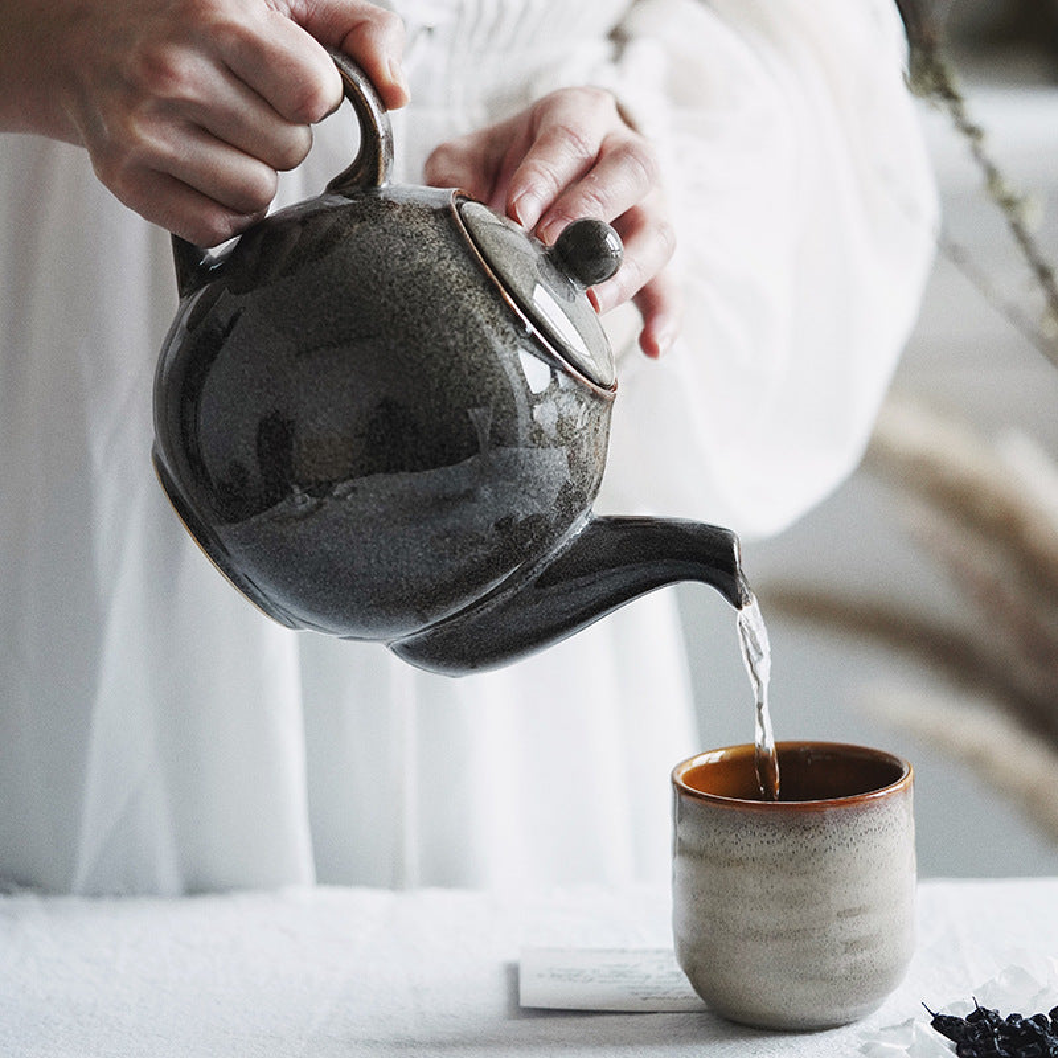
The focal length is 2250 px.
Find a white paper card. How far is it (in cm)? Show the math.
Pixel: (605, 980)
Opposite edges: (519, 975), (693, 989)
Apparent span = √((693 - 519)² + (989 - 975)²) = 175 px
Real span ≈ 6.5 cm
Depth = focal length · real span / apparent span = 2250 · 6.5 / 175 = 83.6 cm
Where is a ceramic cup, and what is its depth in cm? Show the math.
Pixel: (794, 882)
Opposite edges: (788, 1028), (799, 742)
Apparent span = √((799 - 788)² + (1028 - 742)²) = 286 px
Real span ≈ 9.8 cm
Depth = focal length · real span / apparent span = 2250 · 9.8 / 286 = 77.1 cm
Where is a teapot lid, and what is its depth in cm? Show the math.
Pixel: (553, 282)
Opposite edges: (467, 199), (615, 380)
Apparent span = √((615 - 467)² + (380 - 199)²) = 234 px
Real span ≈ 7.4 cm
Depth = focal length · real span / apparent span = 2250 · 7.4 / 234 = 71.2 cm
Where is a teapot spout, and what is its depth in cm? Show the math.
Pixel: (579, 591)
Opposite edges: (402, 657), (733, 533)
Apparent span = √((733 - 402)² + (657 - 533)²) = 353 px
Real span ≈ 11.5 cm
Depth = focal length · real span / apparent span = 2250 · 11.5 / 353 = 73.3 cm
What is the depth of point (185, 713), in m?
0.980
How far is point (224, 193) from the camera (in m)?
0.708
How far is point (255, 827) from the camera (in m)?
0.989
